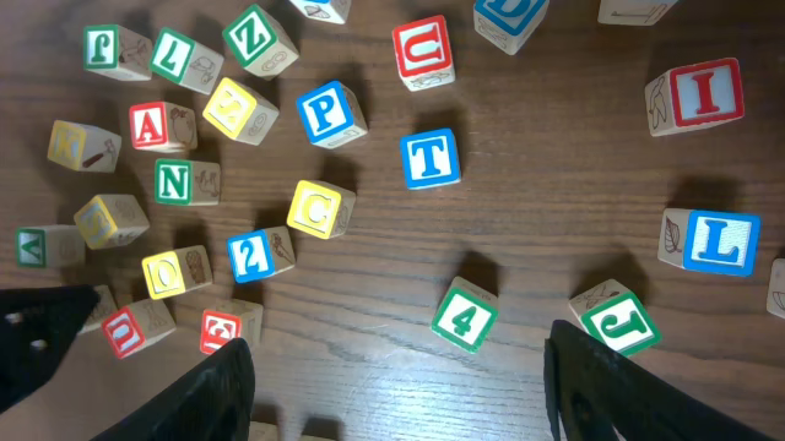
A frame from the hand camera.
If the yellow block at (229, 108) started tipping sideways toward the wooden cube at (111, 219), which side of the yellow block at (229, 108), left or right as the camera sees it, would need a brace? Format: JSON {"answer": "left"}
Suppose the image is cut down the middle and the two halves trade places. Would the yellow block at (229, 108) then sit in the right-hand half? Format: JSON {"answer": "yes"}
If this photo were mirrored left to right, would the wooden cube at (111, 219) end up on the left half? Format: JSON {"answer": "no"}
